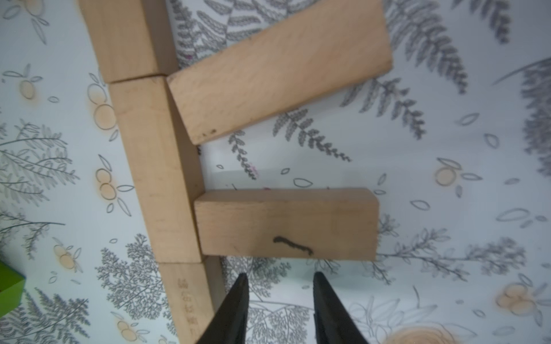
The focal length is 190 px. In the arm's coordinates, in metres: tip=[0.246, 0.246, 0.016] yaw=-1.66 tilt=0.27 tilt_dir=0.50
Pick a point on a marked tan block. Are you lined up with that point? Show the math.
Marked tan block: at (293, 224)
Going straight down, the gripper lands at: (281, 272)
Gap right in the image ~ 0.007 m
Gap up in the image ~ 0.034 m
Image right, in the arm's axes = (cos(yaw), sin(yaw)) = (cos(-1.66), sin(-1.66)) = (-0.089, -0.996)
Image up, in the arm's axes = (-sin(yaw), cos(yaw)) = (0.996, -0.089)
Move = gap right * image right + gap up * image up = 0.007 * (-0.089, -0.996) + 0.034 * (0.996, -0.089) = (0.033, -0.010) m
Goal = tip + move = (0.246, 0.246) + (0.033, -0.010) = (0.279, 0.236) m
Length of the move = sqrt(0.033**2 + (-0.010)**2) = 0.034 m
Lined up (within 0.02 m)? 0.034 >= 0.02, so no
